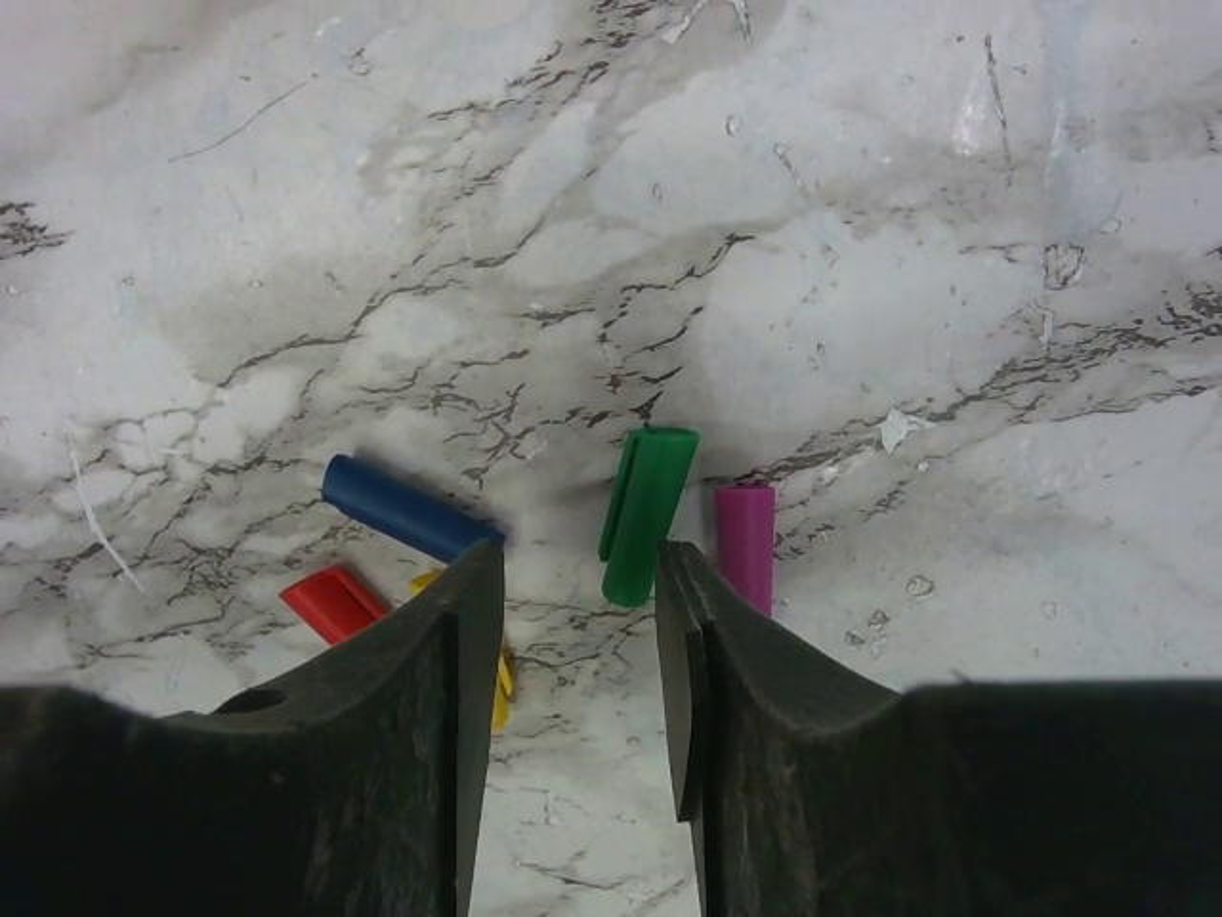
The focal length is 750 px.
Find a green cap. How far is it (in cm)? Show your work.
Location: (659, 453)
Edges: (611, 600), (666, 429)
Apparent span = √((666 − 611)² + (600 − 429)²) = 180 px
Physical span ≈ 4.1 cm
Distance from the camera = focal length × physical span / apparent span = 750 × 4.1 / 180 = 17.1 cm
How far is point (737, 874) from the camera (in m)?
0.070
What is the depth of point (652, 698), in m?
0.185
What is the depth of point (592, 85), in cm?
14.4
